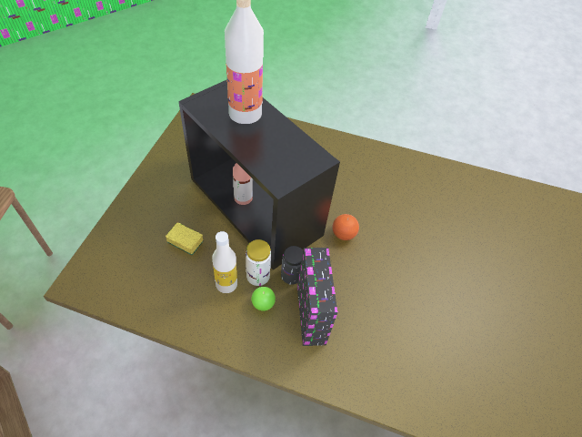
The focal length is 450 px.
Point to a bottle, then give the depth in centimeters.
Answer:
[242, 186], 131.7 centimeters

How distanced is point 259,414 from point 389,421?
0.839 metres

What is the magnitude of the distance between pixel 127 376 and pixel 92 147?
1.390 m

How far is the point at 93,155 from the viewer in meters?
2.517

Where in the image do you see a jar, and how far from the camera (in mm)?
(258, 262), 1143 mm

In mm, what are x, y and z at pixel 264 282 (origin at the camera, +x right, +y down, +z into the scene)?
(-74, 176, 1233)

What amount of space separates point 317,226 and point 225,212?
0.293 metres

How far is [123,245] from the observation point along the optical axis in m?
1.290

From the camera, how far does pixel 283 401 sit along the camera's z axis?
1.798 m

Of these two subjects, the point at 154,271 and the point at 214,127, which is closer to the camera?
the point at 214,127

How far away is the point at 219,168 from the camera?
4.826 feet

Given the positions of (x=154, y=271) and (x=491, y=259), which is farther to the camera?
(x=491, y=259)

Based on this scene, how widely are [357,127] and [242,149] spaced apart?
1.813 metres

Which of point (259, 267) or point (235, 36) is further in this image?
point (259, 267)

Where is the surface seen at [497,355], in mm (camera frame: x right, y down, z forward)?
(524, 348, 1176)

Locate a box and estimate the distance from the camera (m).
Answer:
(316,297), 1.016 m

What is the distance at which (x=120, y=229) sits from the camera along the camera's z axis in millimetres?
1321

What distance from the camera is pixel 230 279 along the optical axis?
1171 mm

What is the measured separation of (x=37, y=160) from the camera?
2.465 metres

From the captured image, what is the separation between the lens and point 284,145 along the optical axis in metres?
1.127
